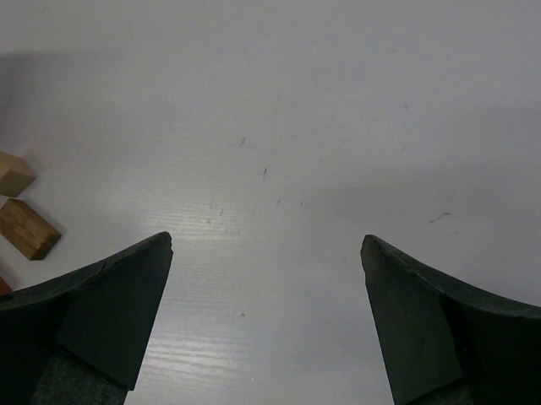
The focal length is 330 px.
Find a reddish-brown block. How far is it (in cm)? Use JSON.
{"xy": [27, 231], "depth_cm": 29.6}
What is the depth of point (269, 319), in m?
0.27
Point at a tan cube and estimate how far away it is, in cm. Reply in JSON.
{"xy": [18, 175], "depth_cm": 30.0}
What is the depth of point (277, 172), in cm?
29.2
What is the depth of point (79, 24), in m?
0.35
